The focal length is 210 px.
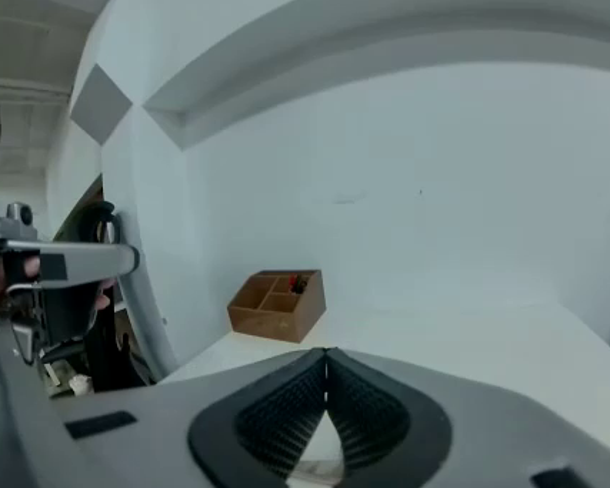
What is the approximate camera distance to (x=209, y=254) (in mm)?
750

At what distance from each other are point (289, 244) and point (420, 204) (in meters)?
0.347

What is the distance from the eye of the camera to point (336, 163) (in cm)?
49.2

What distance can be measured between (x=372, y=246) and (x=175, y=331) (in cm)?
70.4

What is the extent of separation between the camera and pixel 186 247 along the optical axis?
0.745 meters

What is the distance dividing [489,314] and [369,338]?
11.19 inches

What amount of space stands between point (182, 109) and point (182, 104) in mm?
35

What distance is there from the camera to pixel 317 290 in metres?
0.532

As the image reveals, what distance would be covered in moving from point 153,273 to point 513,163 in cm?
101.3

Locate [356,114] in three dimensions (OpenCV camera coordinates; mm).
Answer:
(115, -302, 450)

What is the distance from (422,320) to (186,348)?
2.524 ft

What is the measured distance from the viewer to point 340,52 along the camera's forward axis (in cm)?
43.1

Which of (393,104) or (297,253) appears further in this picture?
(297,253)

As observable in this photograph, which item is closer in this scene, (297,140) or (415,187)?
(415,187)

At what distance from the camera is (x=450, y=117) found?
36.1 centimetres

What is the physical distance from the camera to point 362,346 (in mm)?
396

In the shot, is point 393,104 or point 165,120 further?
point 165,120

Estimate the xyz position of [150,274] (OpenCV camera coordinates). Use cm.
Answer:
(-50.0, 9.8, 62.6)

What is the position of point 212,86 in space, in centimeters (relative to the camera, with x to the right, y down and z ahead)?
(-31.0, -50.9, 59.0)

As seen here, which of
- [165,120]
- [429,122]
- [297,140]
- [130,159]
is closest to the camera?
[429,122]

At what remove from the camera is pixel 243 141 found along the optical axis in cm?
60.0

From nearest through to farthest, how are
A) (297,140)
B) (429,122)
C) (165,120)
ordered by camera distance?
1. (429,122)
2. (297,140)
3. (165,120)

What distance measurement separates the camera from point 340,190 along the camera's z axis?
50.1cm
